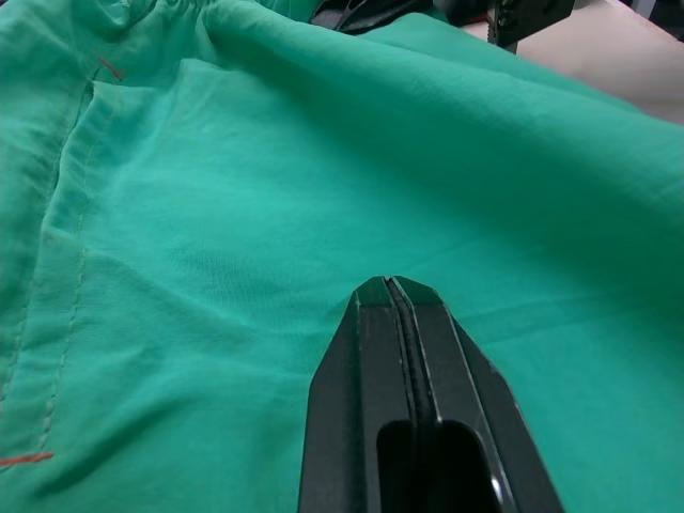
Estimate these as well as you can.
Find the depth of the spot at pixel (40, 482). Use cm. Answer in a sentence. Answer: Relative to the camera, the spot at pixel (40, 482) sits at a depth of 7.0 cm.
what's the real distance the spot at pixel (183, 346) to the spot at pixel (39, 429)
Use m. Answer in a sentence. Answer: Between the spot at pixel (183, 346) and the spot at pixel (39, 429), the distance is 0.029 m.
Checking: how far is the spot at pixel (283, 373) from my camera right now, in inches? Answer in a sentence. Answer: Along the camera's viewing axis, the spot at pixel (283, 373) is 3.4 in out.
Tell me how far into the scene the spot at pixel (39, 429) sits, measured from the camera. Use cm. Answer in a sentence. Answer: Relative to the camera, the spot at pixel (39, 429) sits at a depth of 7.7 cm.
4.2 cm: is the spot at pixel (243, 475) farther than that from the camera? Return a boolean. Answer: True
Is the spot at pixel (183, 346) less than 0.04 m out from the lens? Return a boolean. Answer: False
